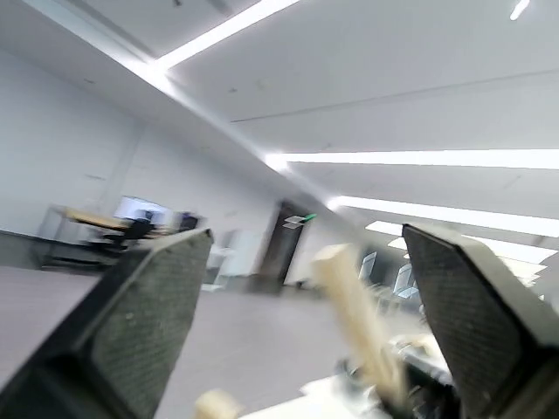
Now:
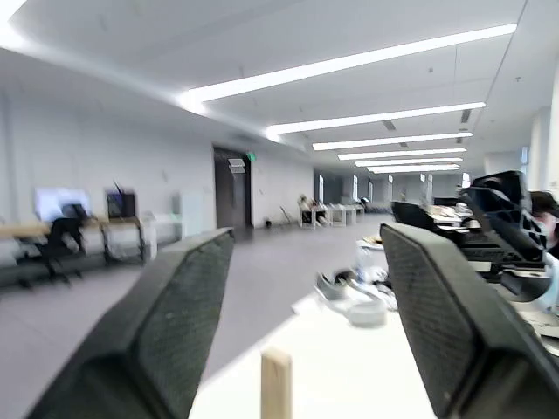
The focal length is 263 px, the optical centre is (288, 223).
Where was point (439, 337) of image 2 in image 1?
on the gripper
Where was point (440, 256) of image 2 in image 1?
on the gripper
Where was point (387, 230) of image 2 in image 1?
on the gripper
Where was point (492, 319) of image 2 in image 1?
on the gripper
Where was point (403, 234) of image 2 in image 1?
on the gripper
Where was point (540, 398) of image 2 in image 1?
on the gripper
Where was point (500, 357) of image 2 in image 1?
on the gripper
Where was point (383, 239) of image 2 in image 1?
on the gripper
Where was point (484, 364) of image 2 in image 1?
on the gripper
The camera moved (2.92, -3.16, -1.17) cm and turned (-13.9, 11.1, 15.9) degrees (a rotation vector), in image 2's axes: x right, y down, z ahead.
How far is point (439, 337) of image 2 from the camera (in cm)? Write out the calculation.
Same point in image 1: it moves with the camera, so can't triangulate
Estimated depth ~ 6.2 cm
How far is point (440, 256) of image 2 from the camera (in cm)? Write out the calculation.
Same point in image 1: it moves with the camera, so can't triangulate
Estimated depth ~ 6.6 cm
